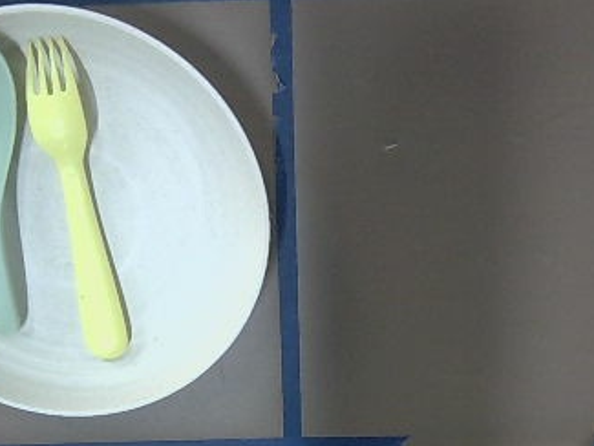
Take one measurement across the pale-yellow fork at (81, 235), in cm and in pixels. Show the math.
Actual span ≈ 15.7 cm
Edge pixels: (46, 39), (104, 359)
Span in the image = √((104 − 46)² + (359 − 39)²) = 325 px
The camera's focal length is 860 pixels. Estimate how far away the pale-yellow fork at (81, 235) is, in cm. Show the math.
Distance = focal length × actual span ÷ span in the image = 860 × 15.7 ÷ 325 = 41.5 cm
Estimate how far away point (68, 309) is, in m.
0.439
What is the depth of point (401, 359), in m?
0.453
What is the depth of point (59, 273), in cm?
43.3
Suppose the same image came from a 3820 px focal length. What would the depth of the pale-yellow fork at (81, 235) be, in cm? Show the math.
Distance = focal length × actual span ÷ span in the image = 3820 × 15.7 ÷ 325 = 184.5 cm
